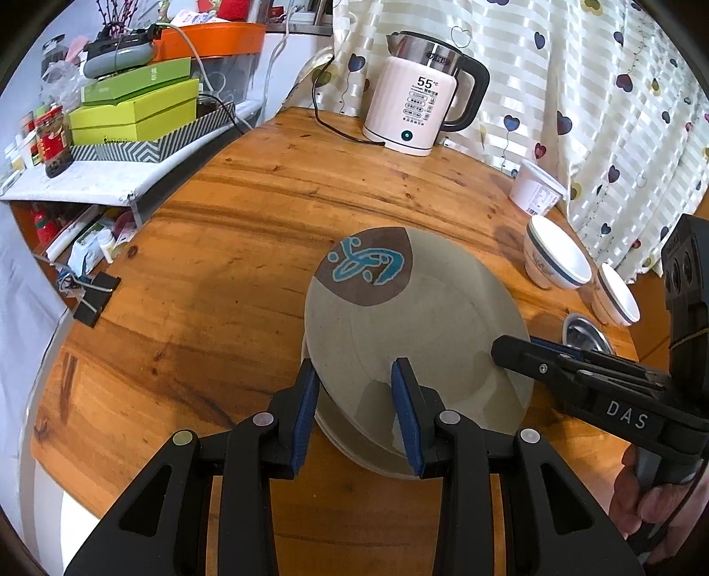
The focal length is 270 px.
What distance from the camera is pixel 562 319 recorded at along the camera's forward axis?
27.0 cm

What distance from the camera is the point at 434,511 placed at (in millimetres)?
125

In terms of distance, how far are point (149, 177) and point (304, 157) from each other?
22.3 centimetres

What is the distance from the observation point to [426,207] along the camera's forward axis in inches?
13.07

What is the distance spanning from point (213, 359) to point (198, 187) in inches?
8.41

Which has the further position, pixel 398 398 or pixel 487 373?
pixel 487 373

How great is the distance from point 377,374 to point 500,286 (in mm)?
118

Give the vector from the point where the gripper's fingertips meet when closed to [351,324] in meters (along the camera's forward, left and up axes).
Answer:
(0.004, 0.000, 0.021)

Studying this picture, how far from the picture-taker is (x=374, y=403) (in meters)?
0.11

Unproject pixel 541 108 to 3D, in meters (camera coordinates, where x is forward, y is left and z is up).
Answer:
(0.448, -0.493, 0.490)

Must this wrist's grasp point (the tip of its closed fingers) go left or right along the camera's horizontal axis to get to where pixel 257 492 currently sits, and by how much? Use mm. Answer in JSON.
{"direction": "left", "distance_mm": 22}

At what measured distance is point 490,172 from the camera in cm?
54.6

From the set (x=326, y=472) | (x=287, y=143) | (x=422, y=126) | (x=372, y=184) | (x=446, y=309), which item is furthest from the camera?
(x=422, y=126)

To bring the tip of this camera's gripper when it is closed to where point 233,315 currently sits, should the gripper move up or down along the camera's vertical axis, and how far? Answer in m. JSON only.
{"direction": "up", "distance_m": 0.022}

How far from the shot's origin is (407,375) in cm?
10.4

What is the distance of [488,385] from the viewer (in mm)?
140

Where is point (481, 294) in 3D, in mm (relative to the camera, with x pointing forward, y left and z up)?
(173, -89, 2)

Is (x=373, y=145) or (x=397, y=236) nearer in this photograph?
(x=397, y=236)

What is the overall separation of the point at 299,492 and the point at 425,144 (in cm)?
53.8

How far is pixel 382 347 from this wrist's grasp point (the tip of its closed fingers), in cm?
1.9

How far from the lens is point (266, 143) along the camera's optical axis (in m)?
0.35

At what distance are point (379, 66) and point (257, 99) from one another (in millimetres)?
320

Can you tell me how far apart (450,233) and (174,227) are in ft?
0.99

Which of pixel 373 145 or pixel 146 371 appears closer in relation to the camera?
pixel 146 371

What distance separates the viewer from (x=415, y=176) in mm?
390

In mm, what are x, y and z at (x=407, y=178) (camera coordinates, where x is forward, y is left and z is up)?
(375, -82, 178)

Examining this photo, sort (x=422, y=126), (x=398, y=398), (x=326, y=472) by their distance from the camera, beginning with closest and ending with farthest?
(x=398, y=398)
(x=326, y=472)
(x=422, y=126)
